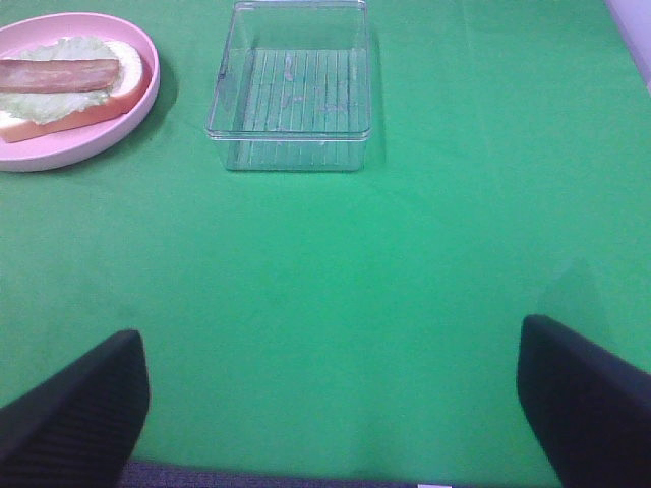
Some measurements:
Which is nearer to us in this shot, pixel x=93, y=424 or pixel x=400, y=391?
pixel x=93, y=424
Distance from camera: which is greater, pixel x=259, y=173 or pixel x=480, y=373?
pixel x=259, y=173
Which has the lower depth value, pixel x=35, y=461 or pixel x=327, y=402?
pixel x=35, y=461
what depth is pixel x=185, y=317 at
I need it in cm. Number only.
36.4
